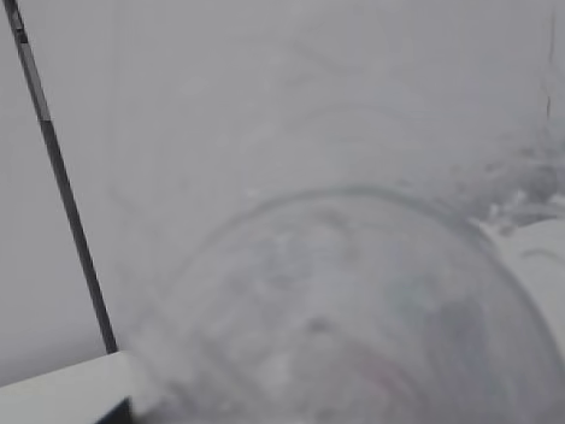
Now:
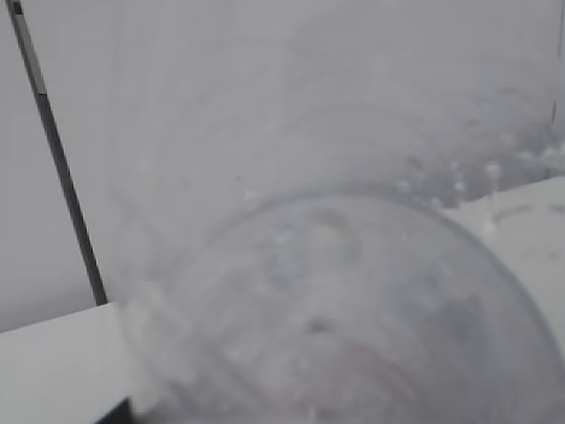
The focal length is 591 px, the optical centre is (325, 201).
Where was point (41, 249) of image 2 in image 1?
[55, 303]
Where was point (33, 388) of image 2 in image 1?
out of view
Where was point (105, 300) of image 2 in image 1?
[115, 348]
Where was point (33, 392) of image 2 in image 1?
out of view
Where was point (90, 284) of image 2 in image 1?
[102, 335]
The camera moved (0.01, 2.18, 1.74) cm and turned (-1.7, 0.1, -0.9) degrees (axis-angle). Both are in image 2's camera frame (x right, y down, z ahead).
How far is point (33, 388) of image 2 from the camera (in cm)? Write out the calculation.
In image 1: out of view, so can't triangulate
Depth ≈ 32.2 cm
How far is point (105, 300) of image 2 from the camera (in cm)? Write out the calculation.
In image 1: (115, 348)
Lens distortion: small
With the camera's turn undone = (115, 348) rotated by (1.7, -0.1, 0.9) degrees = (113, 326)
Parallax in y = 326 − 300 = 26 px
Pixels from centre = 326 − 201 = 125 px
Depth = (focal length × move down − pixels from centre × move ahead) / parallax = (591 × 2.18 − 125 × 1.74) / 26 = (1288.38 − 217.5) / 26 = 1070.88 / 26 = 41.2 cm
